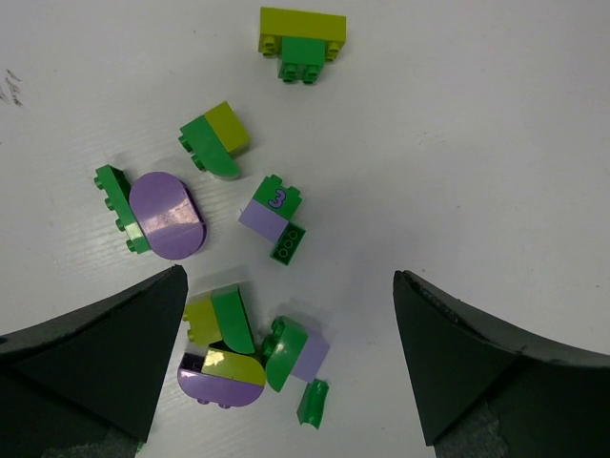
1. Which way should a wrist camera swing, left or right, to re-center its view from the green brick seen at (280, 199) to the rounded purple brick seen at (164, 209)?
left
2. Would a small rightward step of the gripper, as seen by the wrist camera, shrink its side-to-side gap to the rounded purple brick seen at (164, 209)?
no
